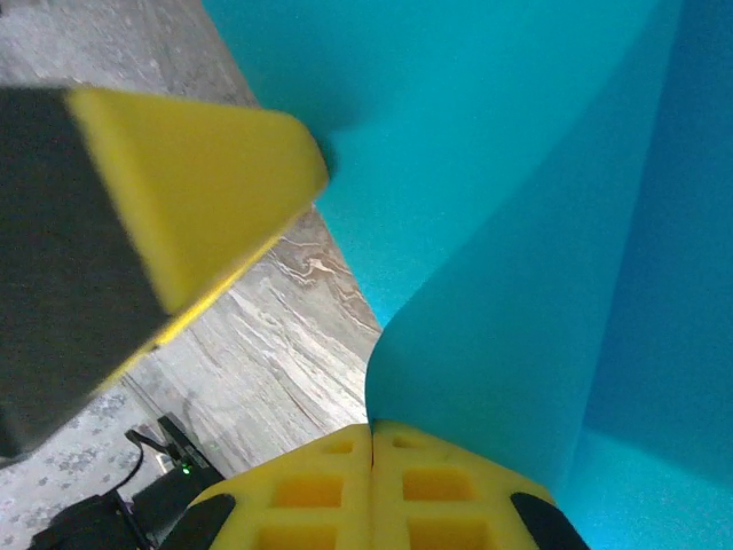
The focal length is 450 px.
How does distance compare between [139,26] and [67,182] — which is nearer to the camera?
[67,182]

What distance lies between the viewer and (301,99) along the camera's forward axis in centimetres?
10.6

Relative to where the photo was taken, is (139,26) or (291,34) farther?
(139,26)

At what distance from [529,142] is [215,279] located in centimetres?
5.4

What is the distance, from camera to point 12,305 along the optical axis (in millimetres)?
62

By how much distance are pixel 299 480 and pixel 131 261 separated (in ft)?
0.141

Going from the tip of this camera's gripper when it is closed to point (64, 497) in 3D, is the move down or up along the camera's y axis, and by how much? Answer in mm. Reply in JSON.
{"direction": "down", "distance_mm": 286}

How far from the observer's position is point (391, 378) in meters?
0.097

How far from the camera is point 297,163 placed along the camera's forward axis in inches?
3.46

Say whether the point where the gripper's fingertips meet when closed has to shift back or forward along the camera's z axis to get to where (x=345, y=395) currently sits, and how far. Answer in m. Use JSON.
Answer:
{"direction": "forward", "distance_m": 0.067}

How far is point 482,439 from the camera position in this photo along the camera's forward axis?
0.303ft

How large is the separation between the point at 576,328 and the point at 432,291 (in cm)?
3.0

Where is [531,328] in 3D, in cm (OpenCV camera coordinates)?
(3.0, 1.0, 8.1)

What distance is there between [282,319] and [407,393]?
3.42 inches

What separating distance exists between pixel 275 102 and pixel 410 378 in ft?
0.249

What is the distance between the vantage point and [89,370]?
0.222ft

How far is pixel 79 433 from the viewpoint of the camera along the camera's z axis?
0.649 metres

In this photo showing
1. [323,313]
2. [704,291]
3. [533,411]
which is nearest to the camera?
[704,291]

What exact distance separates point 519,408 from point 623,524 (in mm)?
31

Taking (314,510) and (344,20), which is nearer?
(314,510)

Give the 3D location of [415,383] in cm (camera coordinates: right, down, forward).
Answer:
(1.0, 2.3, 9.5)

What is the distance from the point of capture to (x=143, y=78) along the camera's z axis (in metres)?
0.171

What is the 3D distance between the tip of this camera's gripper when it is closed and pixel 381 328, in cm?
3.4

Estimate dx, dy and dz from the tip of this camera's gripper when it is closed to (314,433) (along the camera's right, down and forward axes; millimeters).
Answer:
(-25, 35, 104)

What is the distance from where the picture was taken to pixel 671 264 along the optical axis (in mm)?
62

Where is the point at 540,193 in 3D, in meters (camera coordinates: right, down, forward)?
(0.027, -0.013, 0.070)

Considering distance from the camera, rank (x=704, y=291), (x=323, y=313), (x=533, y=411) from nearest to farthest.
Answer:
(x=704, y=291) < (x=533, y=411) < (x=323, y=313)
